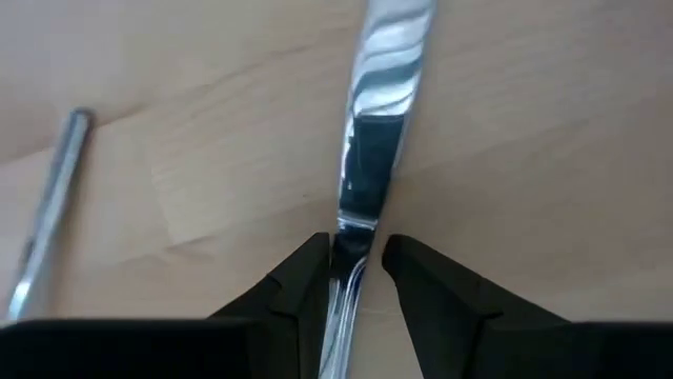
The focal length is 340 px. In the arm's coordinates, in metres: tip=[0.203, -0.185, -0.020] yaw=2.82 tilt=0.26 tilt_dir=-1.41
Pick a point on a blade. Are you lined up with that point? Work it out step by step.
Blade: pixel (389, 57)
Going straight down, the gripper lands at: (367, 246)
Gap right in the picture ≈ 0.004 m
Gap up in the picture ≈ 0.056 m
Picture right, in the arm's axes = (cos(yaw), sin(yaw)) = (cos(2.82), sin(2.82)) = (-0.949, 0.316)
Picture up, in the arm's axes = (-sin(yaw), cos(yaw)) = (-0.316, -0.949)
Move = gap right × picture right + gap up × picture up = 0.004 × (-0.949, 0.316) + 0.056 × (-0.316, -0.949) = (-0.021, -0.052) m
Target = tip + move = (0.203, -0.185) + (-0.021, -0.052) = (0.182, -0.237) m
Length of the move = √((-0.021)² + (-0.052)²) = 0.056 m
Lined up (within 0.02 m)? 0.056 ≥ 0.02, so no
